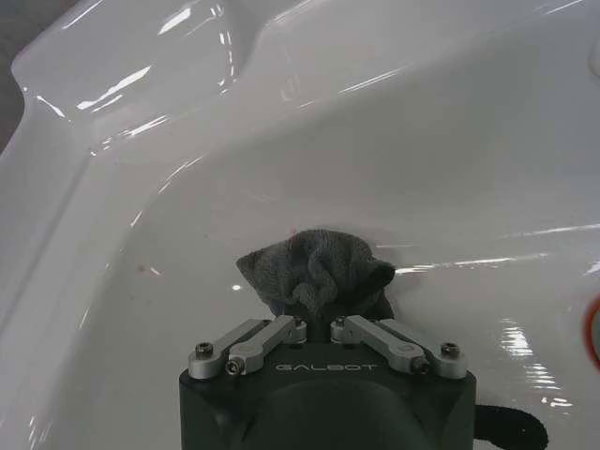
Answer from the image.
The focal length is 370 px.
1. Find the distance between the point at x=38, y=82 and the camera. Measure in cm.
32.8 centimeters
2. Does the camera see the point at x=186, y=47 from a shorter distance than the point at x=26, y=75? Answer yes or no.
yes
3. The point at x=553, y=419 closer than the point at x=181, y=52? Answer yes or no.
yes
4. how far away is the point at x=181, y=52 from the point at x=26, y=75
Measure in cm.
15.7 centimeters
5. Can you tell how far the point at x=532, y=224 is from the camera, in cm?
22.1 centimeters
6. What's the distance from my viewpoint to the point at x=581, y=346, in cm?
20.2 centimeters
